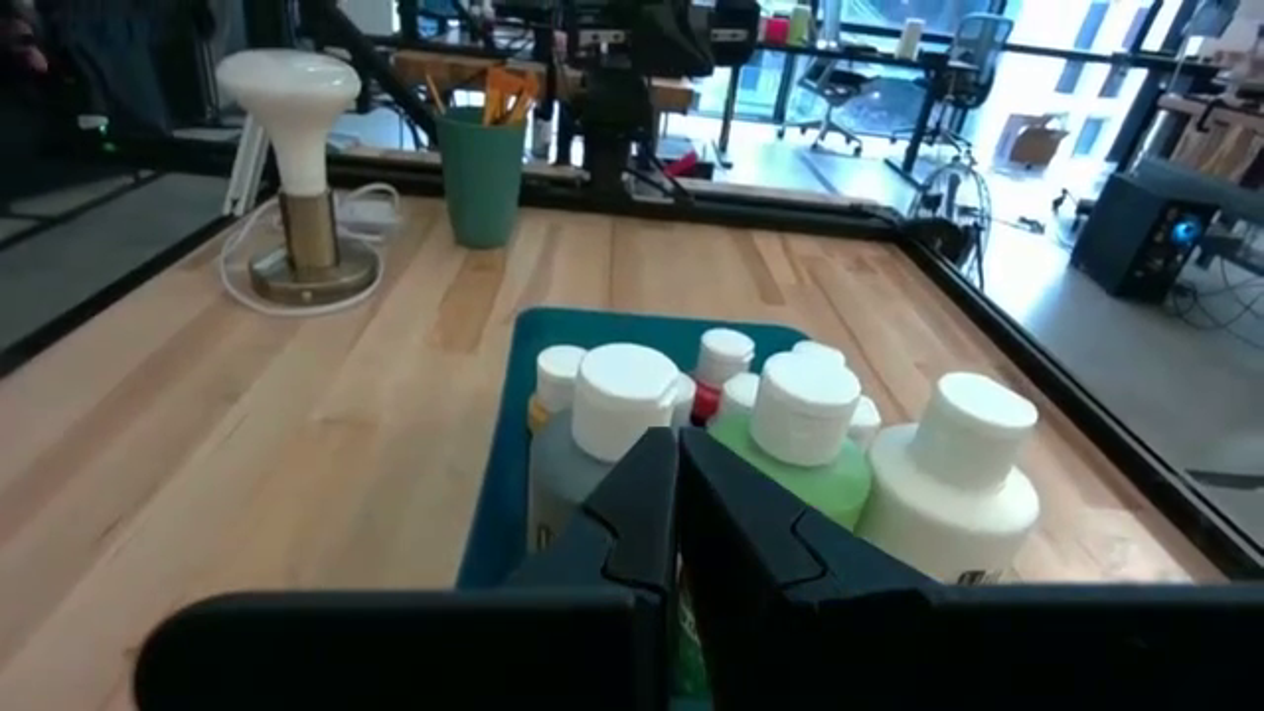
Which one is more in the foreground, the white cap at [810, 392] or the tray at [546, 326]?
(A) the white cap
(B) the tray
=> A
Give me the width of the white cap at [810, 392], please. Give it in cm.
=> 2.5 cm.
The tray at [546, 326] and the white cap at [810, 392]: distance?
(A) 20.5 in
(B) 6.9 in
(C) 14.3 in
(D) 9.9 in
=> D
